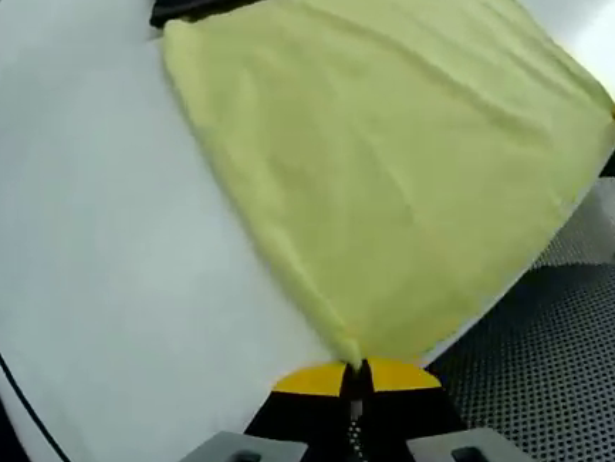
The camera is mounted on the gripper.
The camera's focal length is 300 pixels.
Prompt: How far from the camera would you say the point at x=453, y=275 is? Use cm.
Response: 13.4 cm

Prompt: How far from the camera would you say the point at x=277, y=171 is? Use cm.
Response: 13.8 cm

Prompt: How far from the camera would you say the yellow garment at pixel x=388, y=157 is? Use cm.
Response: 14.3 cm

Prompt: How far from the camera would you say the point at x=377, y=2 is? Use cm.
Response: 17.3 cm

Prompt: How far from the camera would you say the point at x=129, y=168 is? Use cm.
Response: 13.5 cm

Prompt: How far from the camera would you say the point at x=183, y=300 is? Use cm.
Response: 12.3 cm

